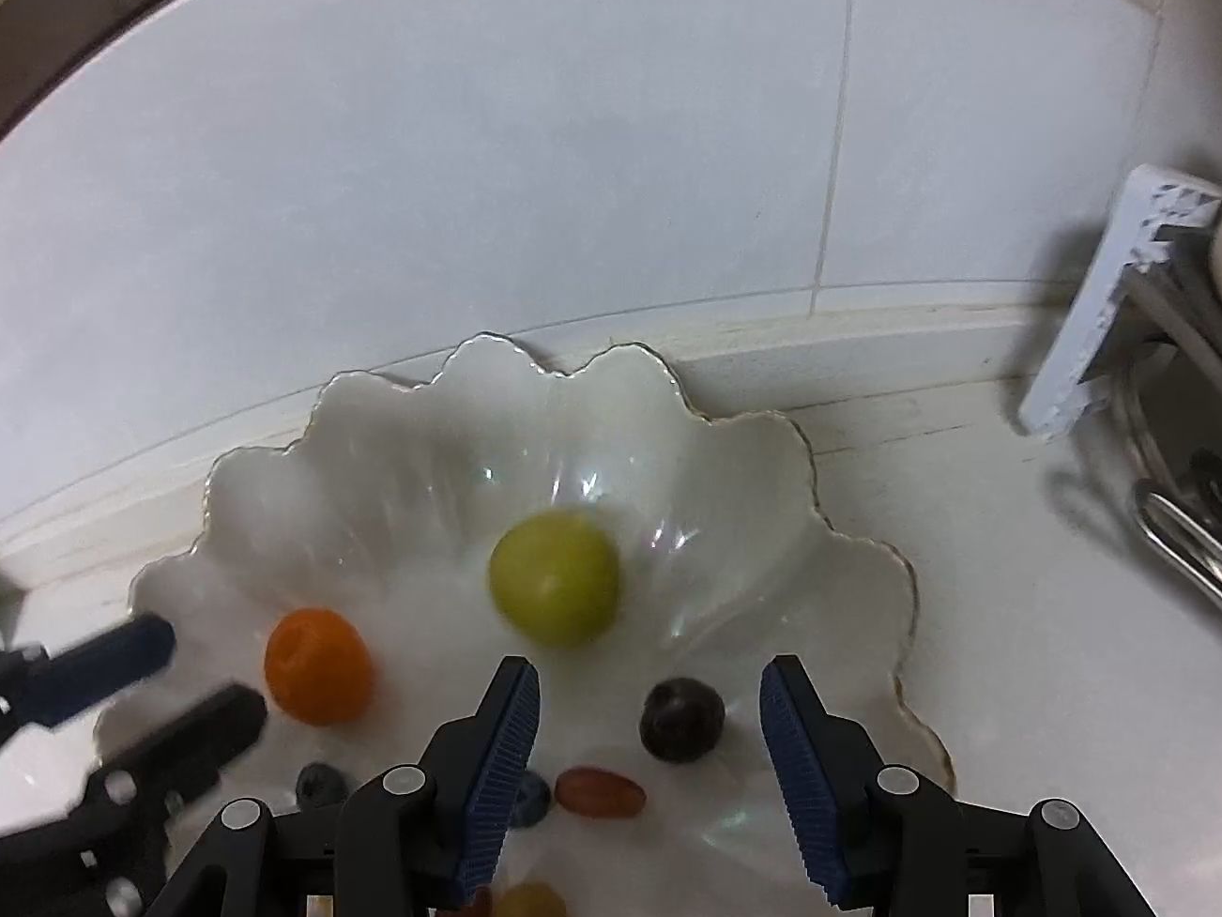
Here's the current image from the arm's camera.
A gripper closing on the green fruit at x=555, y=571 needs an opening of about 2.0 inches.
